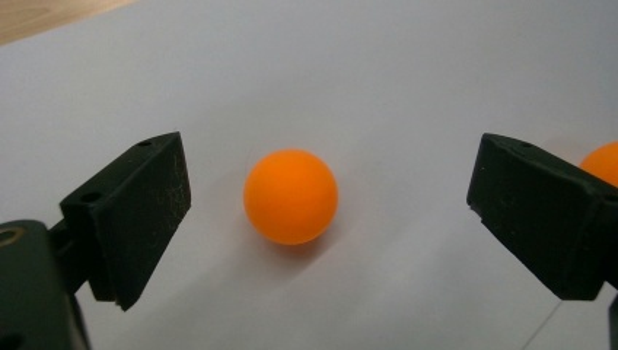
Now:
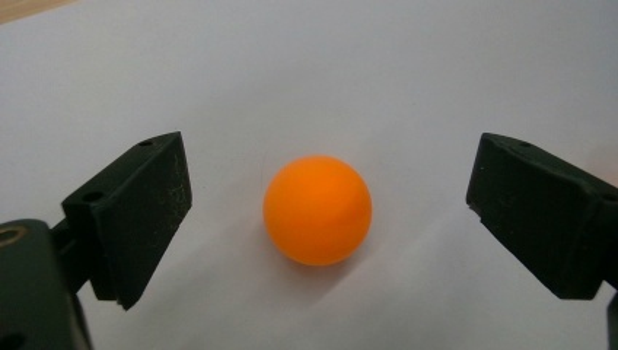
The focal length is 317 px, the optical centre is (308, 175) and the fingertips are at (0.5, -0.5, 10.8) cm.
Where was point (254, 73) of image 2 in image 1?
[243, 81]
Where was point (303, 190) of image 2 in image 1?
[278, 179]
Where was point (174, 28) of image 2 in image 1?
[168, 42]
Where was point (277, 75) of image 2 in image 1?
[265, 82]
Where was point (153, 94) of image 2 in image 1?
[150, 100]
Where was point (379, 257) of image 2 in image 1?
[351, 239]
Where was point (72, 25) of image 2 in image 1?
[74, 41]
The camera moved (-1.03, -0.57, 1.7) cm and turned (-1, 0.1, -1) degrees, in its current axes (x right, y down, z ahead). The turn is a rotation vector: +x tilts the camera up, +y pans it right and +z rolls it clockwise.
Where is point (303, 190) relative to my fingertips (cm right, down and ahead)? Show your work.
Same point in image 1: (278, 179)
Lens distortion: small
With the camera's turn undone = (278, 179) rotated by (1, -0.1, 1) degrees = (277, 173)
Shift in x = 277 - 303 = -26 px
Pixels from centre = 277 - 308 = -31 px
Depth = (focal length * move right - pixels from centre * move ahead) / shift = (317 * (-1.03) - (-31) * 1.7) / (-26) = (-326.51 - (-52.7)) / (-26) = -273.81 / (-26) = 10.5 cm
Right of the camera = (x - centre x) * depth / focal length = (303 - 308) * 10.5 / 317 = -0.2 cm
Down from the camera = (y - centre y) * depth / focal length = (190 - 175) * 10.5 / 317 = 0.5 cm
From the fingertips = (right, down, depth) - fingertips = (-0.2, 0.5, 10.5) - (0.5, -0.5, 10.8) = (-0.7, 1.0, -0.3) cm
Would the fingertips close on that exact spot? yes
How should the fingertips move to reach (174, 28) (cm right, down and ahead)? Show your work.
Same point in image 1: (168, 42)
Lens distortion: small
With the camera's turn undone = (168, 42) rotated by (1, -0.1, 1) degrees = (169, 33)
Shift in x = 169 - 174 = -5 px, too small to triangulate
Estimated depth: about 18.5 cm
Right of the camera = (x - centre x) * depth / focal length = (174 - 308) * 18.5 / 317 = -7.8 cm
Down from the camera = (y - centre y) * depth / focal length = (28 - 175) * 18.5 / 317 = -8.6 cm
From the fingertips = (right, down, depth) - fingertips = (-7.8, -8.6, 18.5) - (0.5, -0.5, 10.8) = (-8.3, -8.1, 7.7) cm
Would the fingertips close on that exact spot? no
